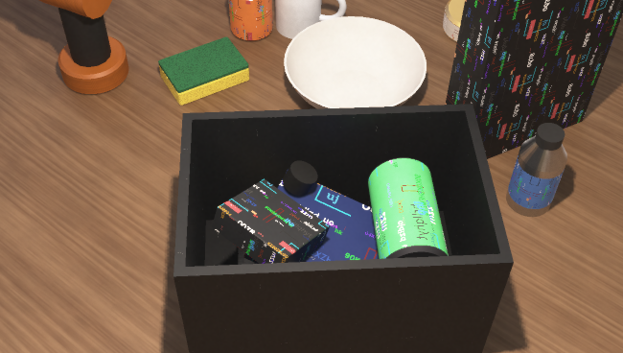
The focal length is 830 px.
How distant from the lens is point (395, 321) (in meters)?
0.801

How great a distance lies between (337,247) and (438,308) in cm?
11.9

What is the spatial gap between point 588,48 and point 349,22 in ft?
1.068

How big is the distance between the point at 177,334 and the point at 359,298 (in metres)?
0.223

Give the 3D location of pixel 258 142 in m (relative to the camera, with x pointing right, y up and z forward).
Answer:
(-0.056, 0.036, 0.875)

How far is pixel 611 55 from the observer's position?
117.5 cm

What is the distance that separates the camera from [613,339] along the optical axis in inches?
34.57

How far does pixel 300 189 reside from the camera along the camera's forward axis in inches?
33.47

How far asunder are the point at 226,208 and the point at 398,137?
0.208 meters

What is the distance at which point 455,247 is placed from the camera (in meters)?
0.922

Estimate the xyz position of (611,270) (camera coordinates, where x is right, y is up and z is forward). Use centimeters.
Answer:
(33.8, -10.7, 93.5)

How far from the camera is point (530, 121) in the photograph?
102.6 centimetres

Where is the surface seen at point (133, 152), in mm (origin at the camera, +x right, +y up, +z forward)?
(-223, 29, 1042)

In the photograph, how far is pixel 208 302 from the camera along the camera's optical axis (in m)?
0.755

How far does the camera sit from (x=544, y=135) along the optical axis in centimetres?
90.9

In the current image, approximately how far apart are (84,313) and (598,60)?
26.17 inches

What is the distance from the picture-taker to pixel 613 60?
1.167 metres
